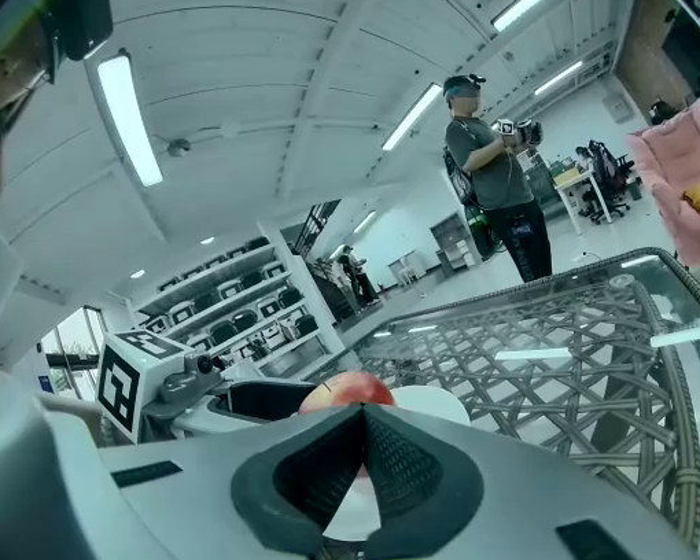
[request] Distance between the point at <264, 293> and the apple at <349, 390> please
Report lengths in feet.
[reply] ~9.7 feet
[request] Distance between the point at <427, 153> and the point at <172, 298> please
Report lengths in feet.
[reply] ~18.8 feet
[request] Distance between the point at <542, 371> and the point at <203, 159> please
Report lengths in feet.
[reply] ~10.0 feet
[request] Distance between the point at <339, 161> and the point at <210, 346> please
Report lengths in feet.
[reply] ~11.4 feet
